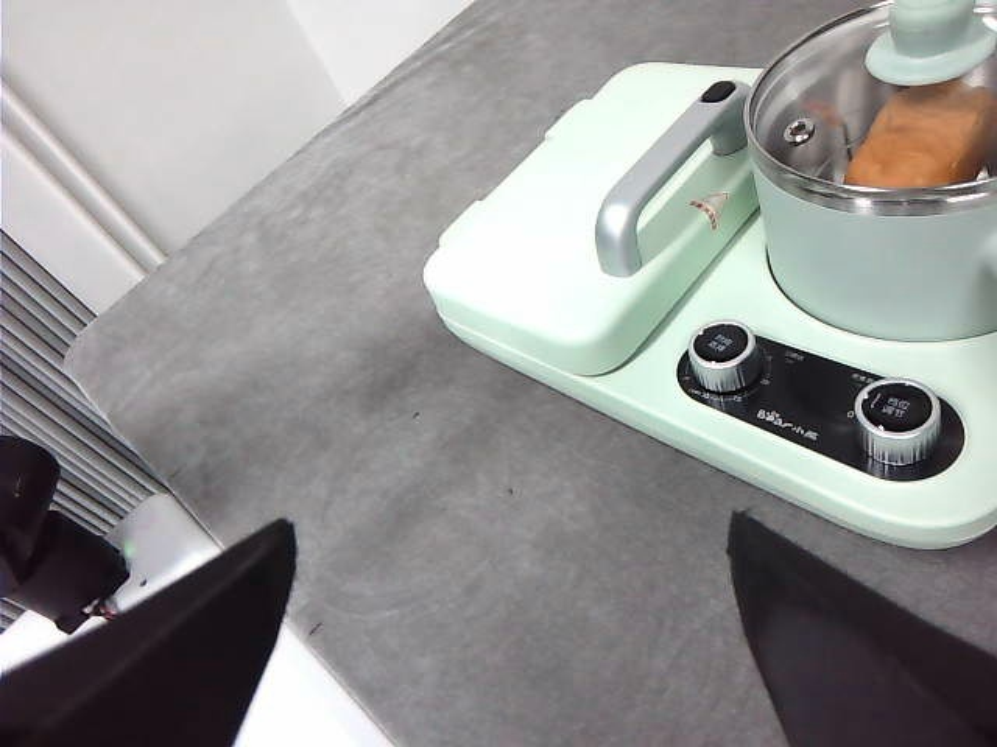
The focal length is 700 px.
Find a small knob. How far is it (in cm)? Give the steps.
Pixel: (898, 413)
Opposite edges: (897, 380), (897, 464)
Size in the image = 464 - 380 = 84 px
Actual size: about 3.7 cm
Distance from the camera = focal length * actual size / size in the image = 700 * 3.7 / 84 = 30.8 cm
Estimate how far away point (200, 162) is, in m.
1.402
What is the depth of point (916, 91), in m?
0.315
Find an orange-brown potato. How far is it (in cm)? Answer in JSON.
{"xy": [932, 136], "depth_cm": 30.6}
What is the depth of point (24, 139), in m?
1.189
